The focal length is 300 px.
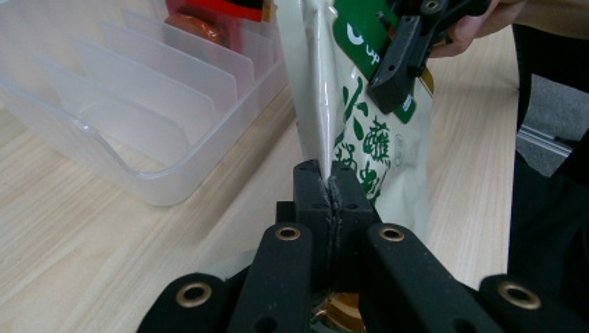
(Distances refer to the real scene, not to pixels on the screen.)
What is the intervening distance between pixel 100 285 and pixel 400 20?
0.23 metres

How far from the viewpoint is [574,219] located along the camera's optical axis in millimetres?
301

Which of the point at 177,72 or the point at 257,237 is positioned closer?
the point at 257,237

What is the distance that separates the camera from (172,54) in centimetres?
21.9

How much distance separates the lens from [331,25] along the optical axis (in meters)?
0.11

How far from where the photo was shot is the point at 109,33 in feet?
0.78

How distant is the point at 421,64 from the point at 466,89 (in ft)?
0.72

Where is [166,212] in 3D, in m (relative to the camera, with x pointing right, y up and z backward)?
(-0.088, -0.033, -0.208)

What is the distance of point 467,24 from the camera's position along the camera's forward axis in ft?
0.56

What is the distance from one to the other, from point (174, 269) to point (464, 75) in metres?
0.36

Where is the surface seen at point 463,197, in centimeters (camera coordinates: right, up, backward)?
(13.7, -2.6, -24.1)

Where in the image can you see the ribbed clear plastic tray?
[132, 118]

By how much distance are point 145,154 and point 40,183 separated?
0.232 ft

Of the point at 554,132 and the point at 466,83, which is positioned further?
the point at 554,132

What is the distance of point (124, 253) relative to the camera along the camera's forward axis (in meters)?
0.19

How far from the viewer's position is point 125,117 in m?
0.20

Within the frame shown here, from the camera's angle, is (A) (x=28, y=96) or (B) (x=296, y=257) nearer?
(B) (x=296, y=257)

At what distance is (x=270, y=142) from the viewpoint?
256mm
